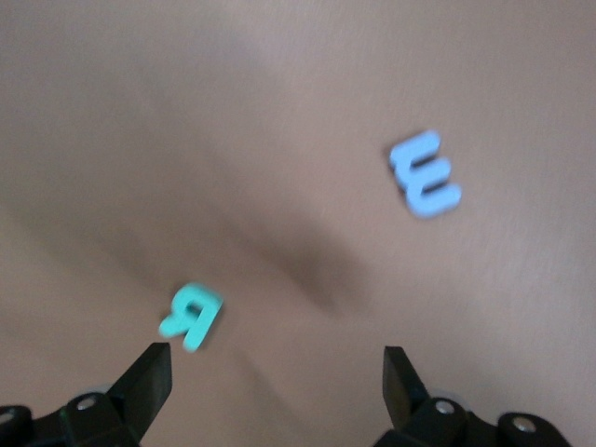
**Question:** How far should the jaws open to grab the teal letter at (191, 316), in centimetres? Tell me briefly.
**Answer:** For the teal letter at (191, 316), the width is 2.5 cm.

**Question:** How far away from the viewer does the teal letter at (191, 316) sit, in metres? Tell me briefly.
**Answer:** The teal letter at (191, 316) sits 0.200 m from the camera.

